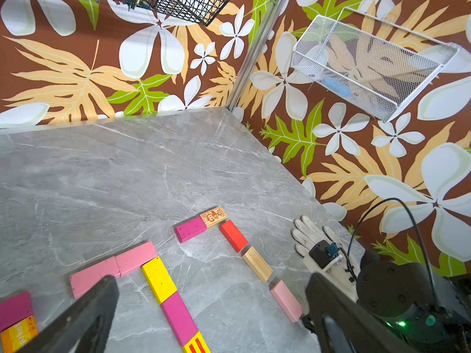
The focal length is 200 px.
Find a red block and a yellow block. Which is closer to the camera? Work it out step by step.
Red block: at (234, 236), depth ≈ 41.8 cm
Yellow block: at (158, 279), depth ≈ 31.4 cm
Compare the depths: 31.4 < 41.8
Closer: yellow block
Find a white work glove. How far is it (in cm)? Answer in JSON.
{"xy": [309, 235], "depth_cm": 51.5}
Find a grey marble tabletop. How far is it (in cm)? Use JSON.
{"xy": [68, 184], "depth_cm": 37.2}
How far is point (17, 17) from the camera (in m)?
0.323
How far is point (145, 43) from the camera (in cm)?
47.6
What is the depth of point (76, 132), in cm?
45.2
